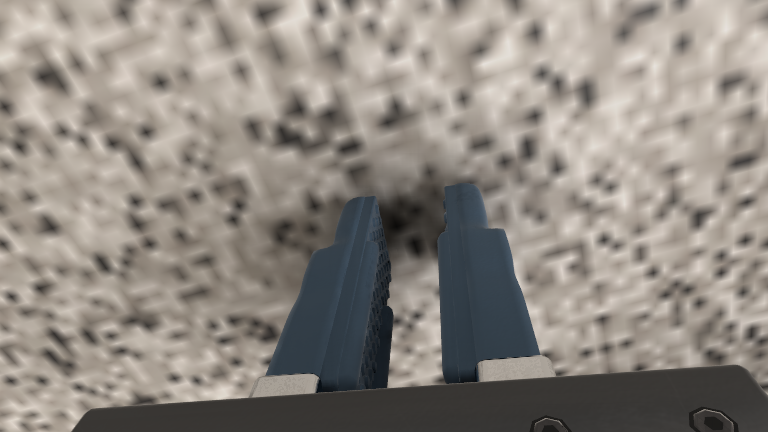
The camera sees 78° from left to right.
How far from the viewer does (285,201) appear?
0.155 m

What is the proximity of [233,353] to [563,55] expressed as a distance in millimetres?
157

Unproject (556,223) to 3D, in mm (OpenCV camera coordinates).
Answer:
(59, 3, 161)

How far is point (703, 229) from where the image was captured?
162 mm

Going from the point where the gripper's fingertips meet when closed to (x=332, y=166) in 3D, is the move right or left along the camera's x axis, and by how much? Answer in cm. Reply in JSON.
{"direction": "left", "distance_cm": 2.7}

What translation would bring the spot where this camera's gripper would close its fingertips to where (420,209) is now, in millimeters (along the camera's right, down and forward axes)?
(2, -6, 4)

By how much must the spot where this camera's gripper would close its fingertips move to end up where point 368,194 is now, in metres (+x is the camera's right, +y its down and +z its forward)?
(-0.016, -0.011, 0.001)

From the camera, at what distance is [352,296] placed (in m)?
0.104

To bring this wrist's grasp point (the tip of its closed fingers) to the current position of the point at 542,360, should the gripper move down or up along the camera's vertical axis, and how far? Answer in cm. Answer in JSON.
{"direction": "down", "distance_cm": 1.9}

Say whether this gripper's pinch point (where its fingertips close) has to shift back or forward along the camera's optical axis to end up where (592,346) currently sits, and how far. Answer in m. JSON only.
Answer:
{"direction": "forward", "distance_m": 0.034}

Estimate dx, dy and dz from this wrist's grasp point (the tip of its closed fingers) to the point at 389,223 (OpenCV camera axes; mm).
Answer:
(-9, -1, 7)

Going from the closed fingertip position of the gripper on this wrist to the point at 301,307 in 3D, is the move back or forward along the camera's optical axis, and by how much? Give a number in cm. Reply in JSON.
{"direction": "back", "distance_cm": 5.0}

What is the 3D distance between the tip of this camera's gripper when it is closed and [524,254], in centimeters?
4.2

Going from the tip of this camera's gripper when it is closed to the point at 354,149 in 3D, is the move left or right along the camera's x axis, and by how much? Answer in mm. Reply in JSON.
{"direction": "left", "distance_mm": 20}

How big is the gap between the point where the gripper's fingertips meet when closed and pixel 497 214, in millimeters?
29

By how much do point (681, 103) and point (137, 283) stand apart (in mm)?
189

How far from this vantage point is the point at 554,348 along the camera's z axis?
7.36 inches

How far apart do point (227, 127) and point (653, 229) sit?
145 millimetres

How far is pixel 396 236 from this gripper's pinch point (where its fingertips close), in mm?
11

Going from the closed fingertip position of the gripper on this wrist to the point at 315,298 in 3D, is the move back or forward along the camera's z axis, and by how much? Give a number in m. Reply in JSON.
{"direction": "back", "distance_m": 0.048}
